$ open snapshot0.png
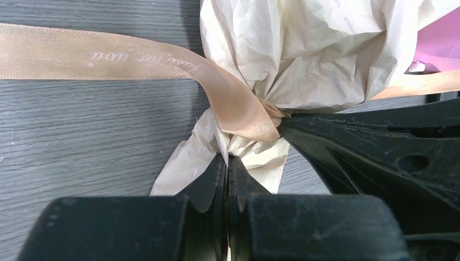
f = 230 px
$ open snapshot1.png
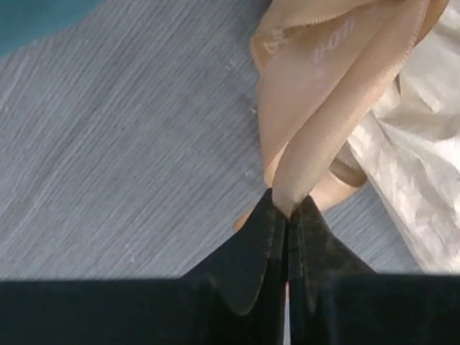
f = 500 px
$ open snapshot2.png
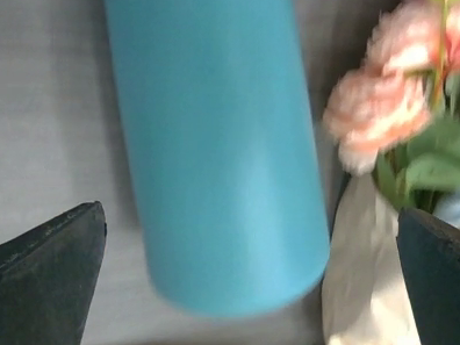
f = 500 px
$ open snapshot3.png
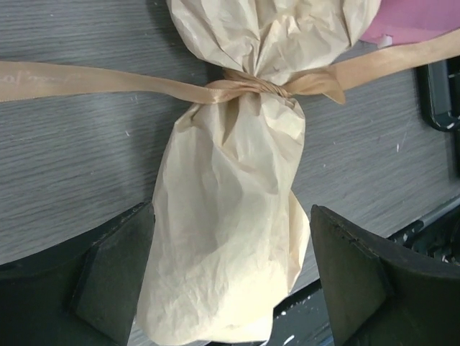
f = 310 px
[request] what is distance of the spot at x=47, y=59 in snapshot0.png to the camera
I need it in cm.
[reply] About 12.0 centimetres.
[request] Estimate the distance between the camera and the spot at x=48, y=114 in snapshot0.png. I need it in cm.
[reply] Approximately 12.6 centimetres.
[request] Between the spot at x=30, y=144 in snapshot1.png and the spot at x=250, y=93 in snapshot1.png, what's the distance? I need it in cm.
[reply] Somewhere around 10.7 centimetres.
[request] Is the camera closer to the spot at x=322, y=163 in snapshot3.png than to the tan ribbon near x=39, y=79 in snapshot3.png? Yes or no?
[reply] no
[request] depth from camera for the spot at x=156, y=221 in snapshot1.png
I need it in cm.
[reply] It's roughly 26.1 centimetres from the lens.
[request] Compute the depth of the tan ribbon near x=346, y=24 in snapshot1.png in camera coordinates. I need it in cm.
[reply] It's about 14.7 centimetres away.
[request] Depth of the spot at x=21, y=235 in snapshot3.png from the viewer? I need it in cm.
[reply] The camera is 17.9 centimetres from the spot at x=21, y=235 in snapshot3.png.
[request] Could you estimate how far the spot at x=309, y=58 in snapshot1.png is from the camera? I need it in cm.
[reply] About 15.9 centimetres.
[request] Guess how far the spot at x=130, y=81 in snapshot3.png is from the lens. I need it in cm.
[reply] The spot at x=130, y=81 in snapshot3.png sits about 19.5 centimetres away.
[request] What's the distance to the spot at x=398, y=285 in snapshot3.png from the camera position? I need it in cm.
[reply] 6.9 centimetres from the camera.
